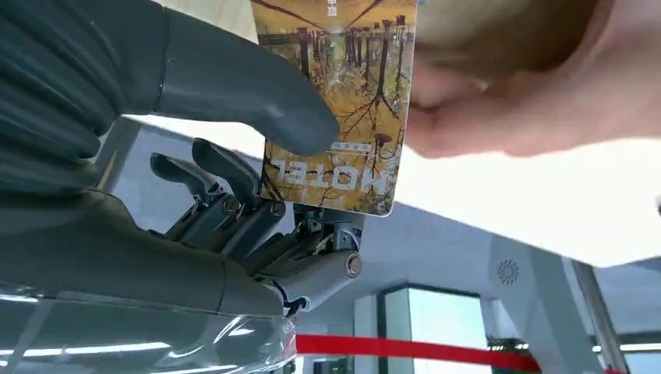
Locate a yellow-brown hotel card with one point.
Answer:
(344, 102)

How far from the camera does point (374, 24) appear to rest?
11.3 cm

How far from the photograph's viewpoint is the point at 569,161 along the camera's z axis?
0.238m
